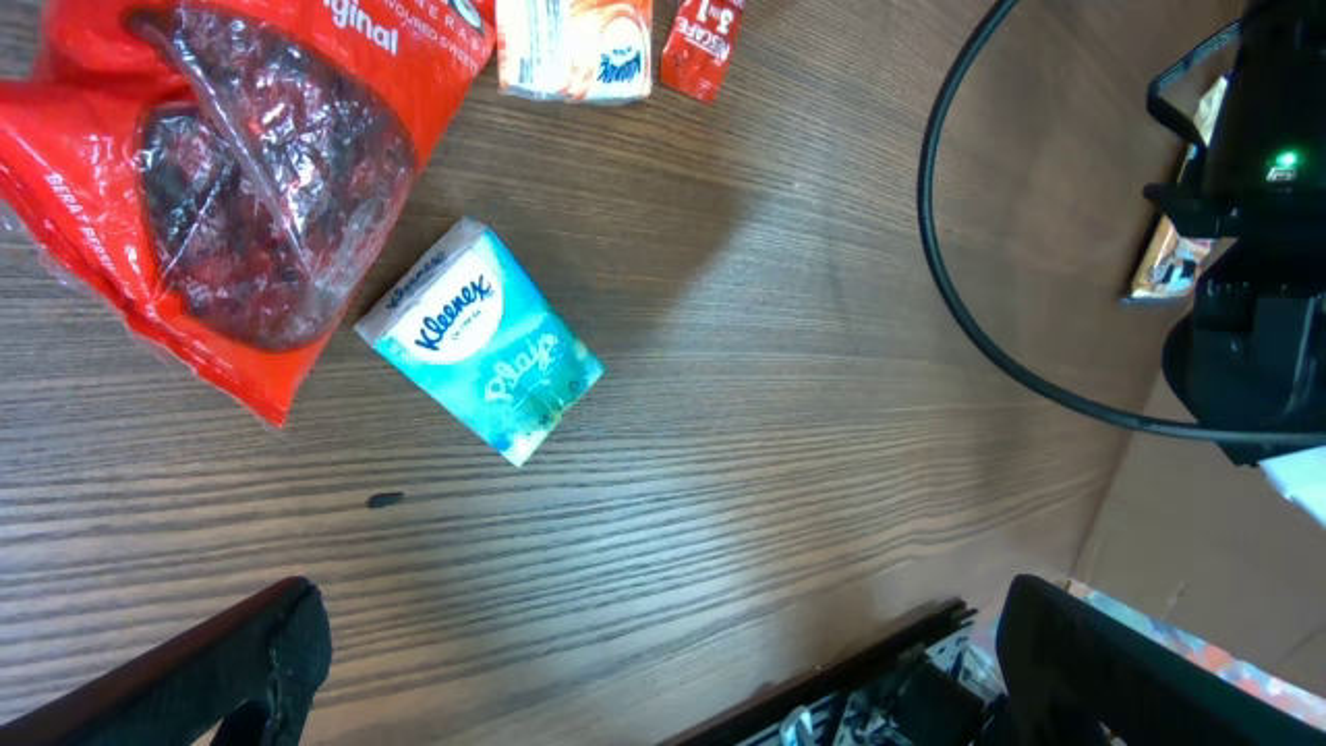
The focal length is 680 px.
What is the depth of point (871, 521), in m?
0.500
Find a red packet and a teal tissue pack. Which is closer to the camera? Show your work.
Red packet: pixel (697, 52), depth ~ 26.0 cm
Teal tissue pack: pixel (467, 330), depth ~ 21.1 cm
Comparison: 21.1 < 26.0
Closer: teal tissue pack
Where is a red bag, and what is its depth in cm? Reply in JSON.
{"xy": [222, 125], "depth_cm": 13.7}
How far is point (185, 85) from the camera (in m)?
0.138
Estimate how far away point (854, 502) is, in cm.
47.4
